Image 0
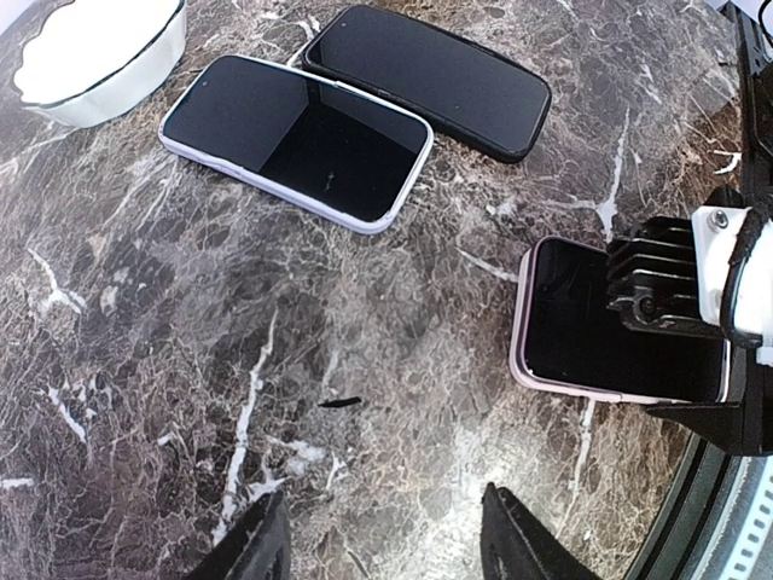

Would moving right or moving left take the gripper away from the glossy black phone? Left
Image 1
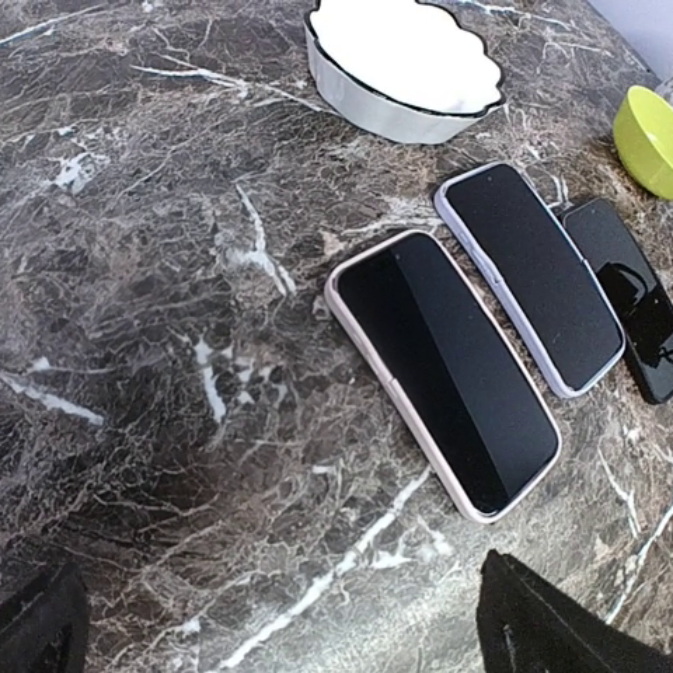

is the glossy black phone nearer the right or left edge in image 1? Right
